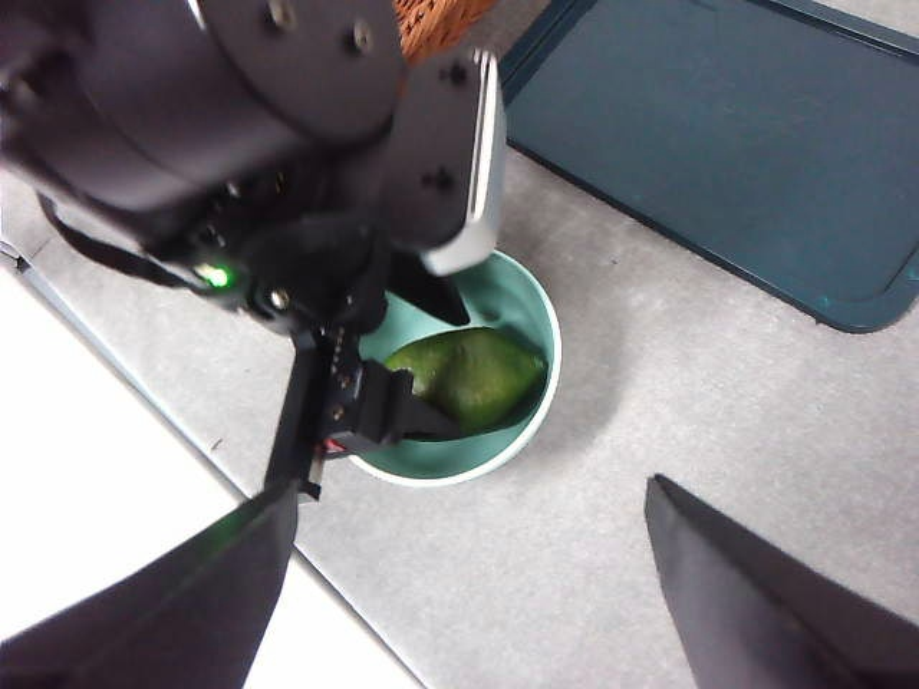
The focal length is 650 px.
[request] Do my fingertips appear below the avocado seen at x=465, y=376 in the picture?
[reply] yep
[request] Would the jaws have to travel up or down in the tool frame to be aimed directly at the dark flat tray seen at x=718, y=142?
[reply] up
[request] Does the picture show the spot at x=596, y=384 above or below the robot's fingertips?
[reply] above
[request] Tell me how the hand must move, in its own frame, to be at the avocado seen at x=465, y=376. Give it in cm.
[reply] left: 0.3 centimeters / down: 5.0 centimeters / forward: 16.7 centimeters
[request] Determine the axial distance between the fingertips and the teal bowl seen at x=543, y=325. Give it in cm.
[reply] 18.3 centimeters
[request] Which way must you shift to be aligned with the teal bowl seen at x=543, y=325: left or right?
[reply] right
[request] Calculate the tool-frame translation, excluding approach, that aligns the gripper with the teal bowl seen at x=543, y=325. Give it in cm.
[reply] right: 3.4 centimeters / down: 3.0 centimeters
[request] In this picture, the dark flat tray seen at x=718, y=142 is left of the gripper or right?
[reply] right
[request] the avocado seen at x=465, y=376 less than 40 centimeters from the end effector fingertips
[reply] yep
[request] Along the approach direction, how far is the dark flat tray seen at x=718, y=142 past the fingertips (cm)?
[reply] 27.1 centimeters
